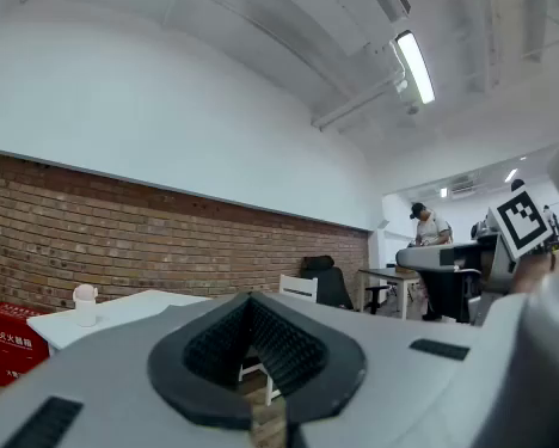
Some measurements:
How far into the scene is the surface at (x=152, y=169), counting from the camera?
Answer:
915 millimetres
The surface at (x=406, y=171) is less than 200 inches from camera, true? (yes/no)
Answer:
Yes
